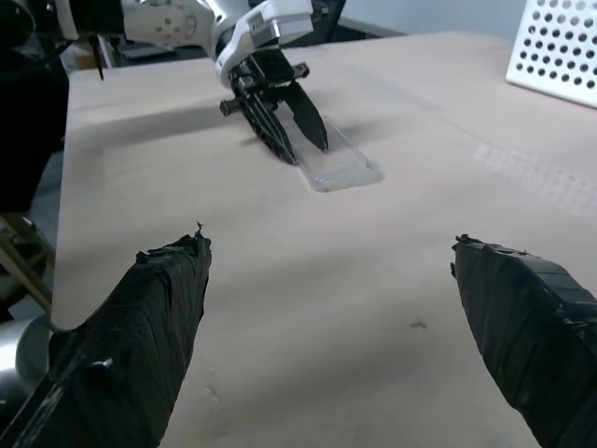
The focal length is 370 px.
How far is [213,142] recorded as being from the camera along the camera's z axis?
0.342 meters

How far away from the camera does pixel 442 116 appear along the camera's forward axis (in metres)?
0.395

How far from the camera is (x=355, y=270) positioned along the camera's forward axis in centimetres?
21.6

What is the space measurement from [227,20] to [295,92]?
0.294ft

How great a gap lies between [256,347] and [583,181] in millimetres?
286

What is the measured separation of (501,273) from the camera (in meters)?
0.079

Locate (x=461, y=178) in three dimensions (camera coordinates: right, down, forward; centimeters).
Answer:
(13.4, -3.6, 29.2)

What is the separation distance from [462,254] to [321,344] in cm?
10.1

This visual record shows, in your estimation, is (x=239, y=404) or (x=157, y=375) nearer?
(x=157, y=375)

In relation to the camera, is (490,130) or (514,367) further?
(490,130)

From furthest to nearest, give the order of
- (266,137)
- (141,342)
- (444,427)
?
(266,137)
(444,427)
(141,342)

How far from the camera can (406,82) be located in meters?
0.482

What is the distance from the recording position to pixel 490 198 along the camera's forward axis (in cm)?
26.9

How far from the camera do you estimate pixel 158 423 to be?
0.070 m

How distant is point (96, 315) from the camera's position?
0.210 ft

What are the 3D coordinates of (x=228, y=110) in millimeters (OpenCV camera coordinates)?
(-62, -107, 348)

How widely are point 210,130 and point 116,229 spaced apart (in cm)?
15.2

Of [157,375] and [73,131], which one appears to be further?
[73,131]

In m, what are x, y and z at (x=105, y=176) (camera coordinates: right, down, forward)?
(-0.156, -0.039, 0.303)

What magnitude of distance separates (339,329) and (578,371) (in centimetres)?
13.2

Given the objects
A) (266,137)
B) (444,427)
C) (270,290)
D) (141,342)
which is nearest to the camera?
(141,342)

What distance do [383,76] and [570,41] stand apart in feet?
0.689

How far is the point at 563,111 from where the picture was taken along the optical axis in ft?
1.326
